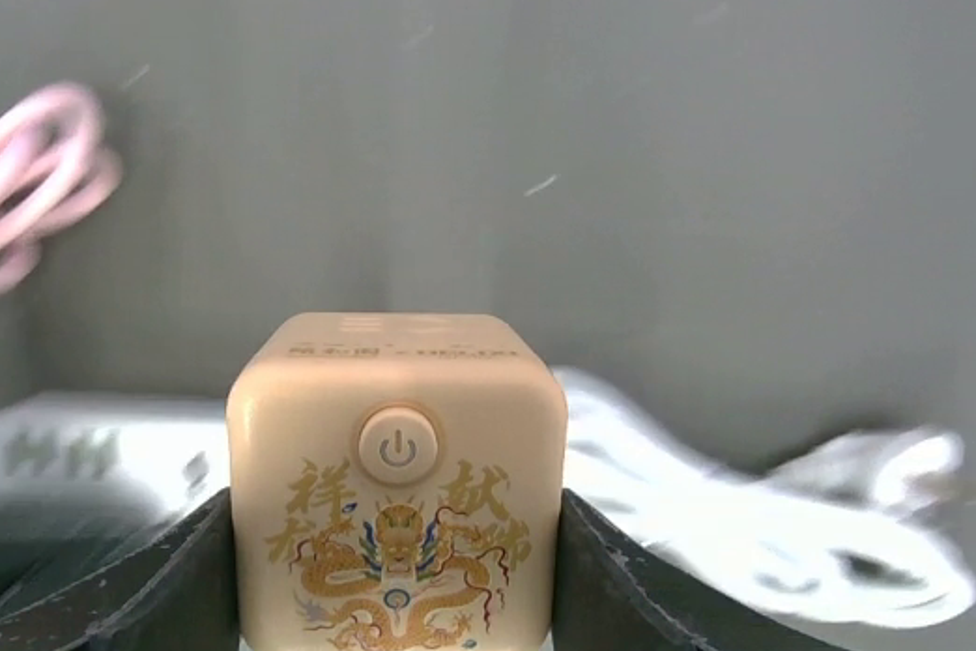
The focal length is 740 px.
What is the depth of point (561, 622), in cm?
13.4
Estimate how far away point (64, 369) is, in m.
0.281
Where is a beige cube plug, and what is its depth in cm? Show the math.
Position in the image: (395, 440)
Endpoints: (232, 489), (559, 489)
Size in pixels = 559 - 232 = 327 px
Physical size: about 5.5 cm
Distance = focal length * physical size / size in pixels = 740 * 5.5 / 327 = 12.4 cm
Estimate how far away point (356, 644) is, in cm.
12.8
